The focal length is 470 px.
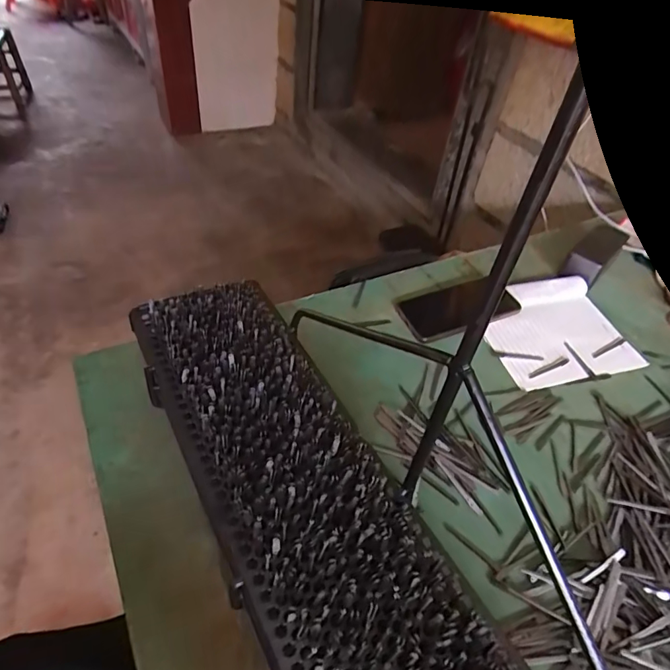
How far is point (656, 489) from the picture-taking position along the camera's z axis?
1.579ft

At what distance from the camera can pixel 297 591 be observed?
328 mm

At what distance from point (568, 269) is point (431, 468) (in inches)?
17.00

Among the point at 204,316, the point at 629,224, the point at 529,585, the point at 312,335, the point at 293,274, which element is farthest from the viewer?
the point at 293,274

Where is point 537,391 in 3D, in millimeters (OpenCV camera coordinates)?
(247, 69, 578)

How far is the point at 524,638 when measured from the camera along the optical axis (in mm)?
379

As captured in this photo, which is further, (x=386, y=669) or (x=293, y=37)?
(x=293, y=37)

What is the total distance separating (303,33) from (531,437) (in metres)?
2.055

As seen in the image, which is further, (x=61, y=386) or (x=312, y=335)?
(x=61, y=386)

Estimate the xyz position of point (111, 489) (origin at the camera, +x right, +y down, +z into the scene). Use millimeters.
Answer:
(-202, 140, 431)

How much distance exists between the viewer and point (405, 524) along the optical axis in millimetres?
361

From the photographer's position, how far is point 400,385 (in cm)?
56.2

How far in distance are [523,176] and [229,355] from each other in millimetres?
1116

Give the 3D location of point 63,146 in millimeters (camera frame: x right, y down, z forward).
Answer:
(-1232, -854, 2150)

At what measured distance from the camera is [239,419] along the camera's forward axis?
404mm

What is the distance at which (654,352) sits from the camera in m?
0.649

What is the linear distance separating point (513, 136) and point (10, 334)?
4.856ft

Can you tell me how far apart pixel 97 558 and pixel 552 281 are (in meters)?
0.992

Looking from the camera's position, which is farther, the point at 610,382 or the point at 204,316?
the point at 610,382

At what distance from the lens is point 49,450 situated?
1.131 meters

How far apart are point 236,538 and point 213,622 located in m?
0.074

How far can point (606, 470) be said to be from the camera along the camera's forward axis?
50.5 centimetres

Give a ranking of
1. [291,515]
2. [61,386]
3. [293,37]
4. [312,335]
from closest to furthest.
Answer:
[291,515]
[312,335]
[61,386]
[293,37]
